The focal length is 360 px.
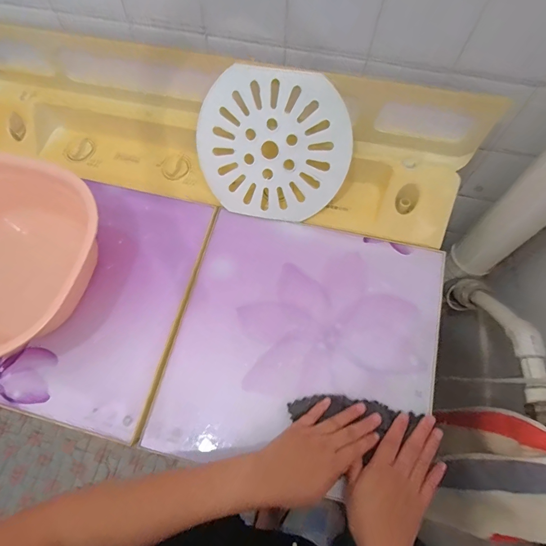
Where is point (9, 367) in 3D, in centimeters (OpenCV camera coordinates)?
(-37.3, 13.4, 50.6)

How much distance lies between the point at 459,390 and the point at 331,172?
52.8cm

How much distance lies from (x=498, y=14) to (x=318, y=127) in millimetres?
230

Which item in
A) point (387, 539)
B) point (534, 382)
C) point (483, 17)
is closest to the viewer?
point (387, 539)

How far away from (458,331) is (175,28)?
81.2 centimetres

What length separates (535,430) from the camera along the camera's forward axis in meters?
0.439

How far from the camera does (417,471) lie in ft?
1.388

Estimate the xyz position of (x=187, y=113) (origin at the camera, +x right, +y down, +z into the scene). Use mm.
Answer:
(-140, -260, 583)

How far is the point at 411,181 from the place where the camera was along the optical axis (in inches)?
21.20

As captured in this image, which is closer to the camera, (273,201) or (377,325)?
(377,325)

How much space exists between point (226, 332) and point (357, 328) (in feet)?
0.618

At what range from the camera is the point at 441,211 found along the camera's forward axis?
53.2cm

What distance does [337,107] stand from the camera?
19.21 inches

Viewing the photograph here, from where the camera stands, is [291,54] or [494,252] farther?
[494,252]

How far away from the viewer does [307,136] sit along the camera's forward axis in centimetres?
50.8

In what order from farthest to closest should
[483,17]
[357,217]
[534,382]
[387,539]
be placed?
[357,217] → [534,382] → [483,17] → [387,539]

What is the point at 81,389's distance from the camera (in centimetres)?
49.6

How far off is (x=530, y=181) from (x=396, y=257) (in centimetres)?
19.8

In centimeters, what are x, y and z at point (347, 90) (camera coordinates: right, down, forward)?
(10.5, -25.8, 50.4)

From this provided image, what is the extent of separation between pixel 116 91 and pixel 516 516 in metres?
0.816

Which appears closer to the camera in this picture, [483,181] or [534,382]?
[534,382]

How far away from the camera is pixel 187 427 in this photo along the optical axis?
0.474 m

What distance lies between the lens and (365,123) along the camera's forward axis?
0.526 meters
